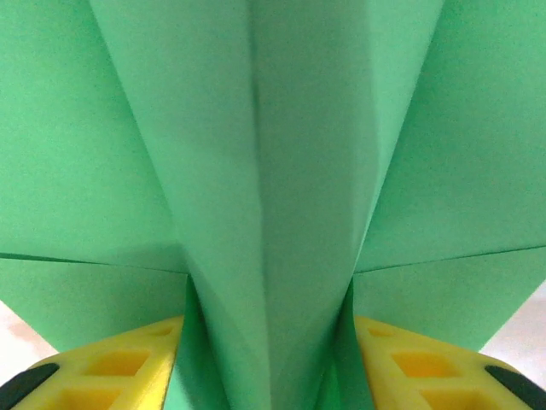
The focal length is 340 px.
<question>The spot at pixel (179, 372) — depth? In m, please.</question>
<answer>0.075</answer>
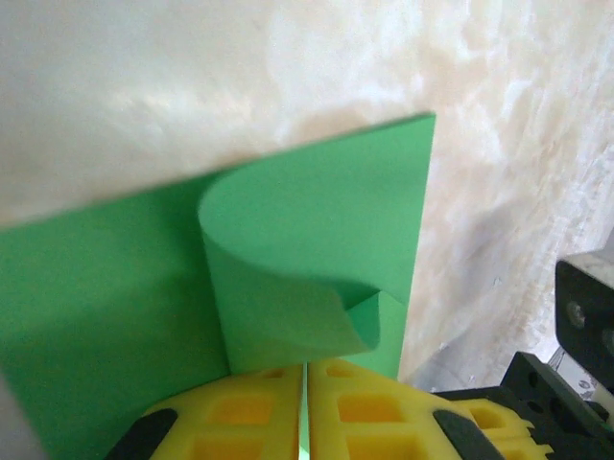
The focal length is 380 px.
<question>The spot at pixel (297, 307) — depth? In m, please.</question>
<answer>0.081</answer>
